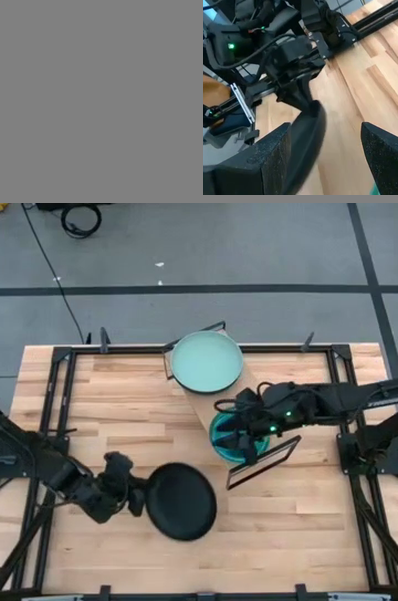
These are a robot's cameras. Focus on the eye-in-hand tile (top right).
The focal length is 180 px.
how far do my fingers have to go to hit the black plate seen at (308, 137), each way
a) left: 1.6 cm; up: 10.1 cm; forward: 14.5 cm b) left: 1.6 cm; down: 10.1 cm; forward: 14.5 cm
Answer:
b) left: 1.6 cm; down: 10.1 cm; forward: 14.5 cm
